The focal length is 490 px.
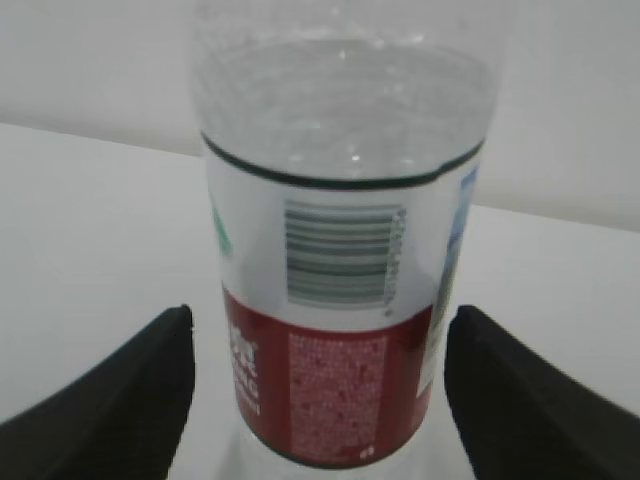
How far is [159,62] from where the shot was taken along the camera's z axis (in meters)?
0.340

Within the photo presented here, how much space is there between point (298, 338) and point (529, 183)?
247 mm

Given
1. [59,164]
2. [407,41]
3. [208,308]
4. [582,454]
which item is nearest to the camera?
[582,454]

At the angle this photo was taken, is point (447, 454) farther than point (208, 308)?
No

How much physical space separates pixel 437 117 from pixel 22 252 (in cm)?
24.9

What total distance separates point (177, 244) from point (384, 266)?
200 millimetres

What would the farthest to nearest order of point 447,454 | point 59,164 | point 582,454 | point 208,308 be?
point 59,164 > point 208,308 > point 447,454 > point 582,454

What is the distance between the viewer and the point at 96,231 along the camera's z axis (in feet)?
0.932

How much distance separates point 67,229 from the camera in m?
0.285

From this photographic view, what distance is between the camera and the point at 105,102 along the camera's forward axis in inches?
14.69

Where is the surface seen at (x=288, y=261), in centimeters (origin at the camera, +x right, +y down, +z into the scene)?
(-0.7, 0.8, 10.0)

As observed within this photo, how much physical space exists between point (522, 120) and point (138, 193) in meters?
0.242

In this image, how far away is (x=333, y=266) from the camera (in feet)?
0.323

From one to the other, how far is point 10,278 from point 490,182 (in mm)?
281

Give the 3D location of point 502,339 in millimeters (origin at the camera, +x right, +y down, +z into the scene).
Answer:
(35, 23, 97)

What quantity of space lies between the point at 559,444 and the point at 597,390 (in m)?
0.156

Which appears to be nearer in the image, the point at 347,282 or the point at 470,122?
the point at 347,282

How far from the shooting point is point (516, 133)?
0.296 m

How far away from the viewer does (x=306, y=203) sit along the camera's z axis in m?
0.091

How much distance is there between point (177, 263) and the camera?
0.860ft

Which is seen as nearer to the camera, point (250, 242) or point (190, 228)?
point (250, 242)

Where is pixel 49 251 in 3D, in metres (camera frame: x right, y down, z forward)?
(-0.148, 0.016, 0.269)

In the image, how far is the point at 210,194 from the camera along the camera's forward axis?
319mm
